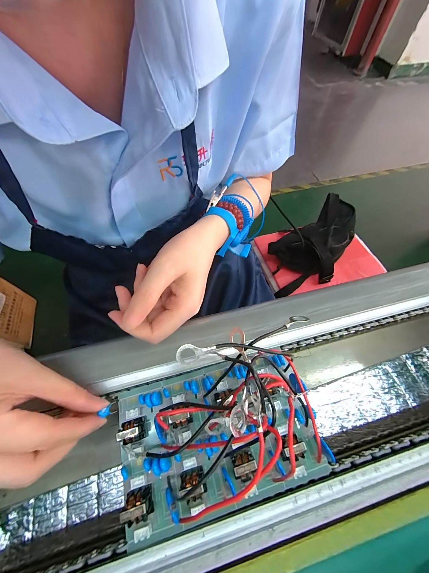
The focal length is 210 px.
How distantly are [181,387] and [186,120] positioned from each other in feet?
0.70

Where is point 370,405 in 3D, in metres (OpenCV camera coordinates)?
(0.202, 0.153, 0.274)

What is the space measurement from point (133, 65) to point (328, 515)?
33.1 centimetres

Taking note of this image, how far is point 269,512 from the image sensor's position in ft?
0.50

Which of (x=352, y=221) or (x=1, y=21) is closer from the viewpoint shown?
(x=1, y=21)

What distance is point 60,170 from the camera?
17.6 centimetres

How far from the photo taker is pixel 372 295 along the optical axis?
0.24m

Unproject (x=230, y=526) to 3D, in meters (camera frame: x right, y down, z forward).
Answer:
(0.011, 0.168, 0.148)

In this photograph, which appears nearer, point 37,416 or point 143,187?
point 37,416

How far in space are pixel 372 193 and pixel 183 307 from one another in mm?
2158

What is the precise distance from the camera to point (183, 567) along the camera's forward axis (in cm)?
13.7

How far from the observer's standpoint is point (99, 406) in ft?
0.55

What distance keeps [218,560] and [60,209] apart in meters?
0.30

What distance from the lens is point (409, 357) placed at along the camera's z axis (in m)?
0.30

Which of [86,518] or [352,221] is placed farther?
[352,221]

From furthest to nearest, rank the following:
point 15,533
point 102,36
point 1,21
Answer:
1. point 15,533
2. point 102,36
3. point 1,21

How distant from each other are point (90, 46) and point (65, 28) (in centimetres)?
1.4

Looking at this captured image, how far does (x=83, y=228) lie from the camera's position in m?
0.23

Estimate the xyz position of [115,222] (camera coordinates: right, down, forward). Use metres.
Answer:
(-0.100, -0.065, 0.214)

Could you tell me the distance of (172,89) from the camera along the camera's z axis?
0.452ft

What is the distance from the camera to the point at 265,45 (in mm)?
168

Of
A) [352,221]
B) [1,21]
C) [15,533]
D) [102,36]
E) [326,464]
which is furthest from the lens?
[352,221]

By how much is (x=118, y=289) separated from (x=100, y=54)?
0.17 meters
